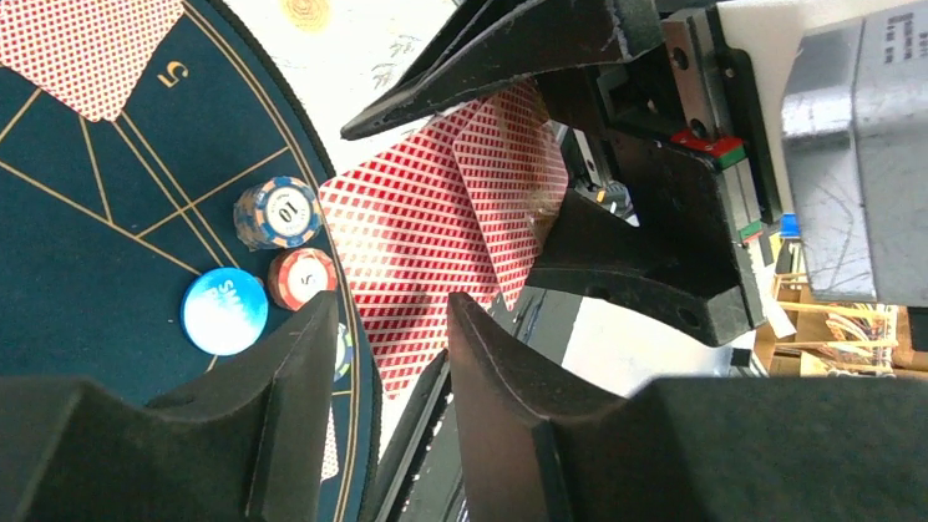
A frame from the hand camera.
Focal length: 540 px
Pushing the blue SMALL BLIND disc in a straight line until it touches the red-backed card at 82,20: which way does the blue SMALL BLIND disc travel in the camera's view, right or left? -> Left
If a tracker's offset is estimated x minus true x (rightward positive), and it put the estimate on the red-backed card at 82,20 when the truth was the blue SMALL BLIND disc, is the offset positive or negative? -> Negative
